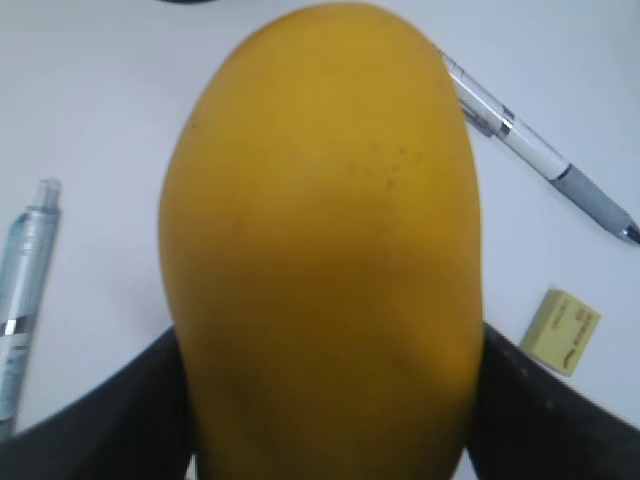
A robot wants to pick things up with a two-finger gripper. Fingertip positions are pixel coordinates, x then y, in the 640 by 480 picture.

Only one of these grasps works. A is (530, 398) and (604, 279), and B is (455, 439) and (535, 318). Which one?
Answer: A

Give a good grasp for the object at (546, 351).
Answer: [[516, 305], [595, 354]]

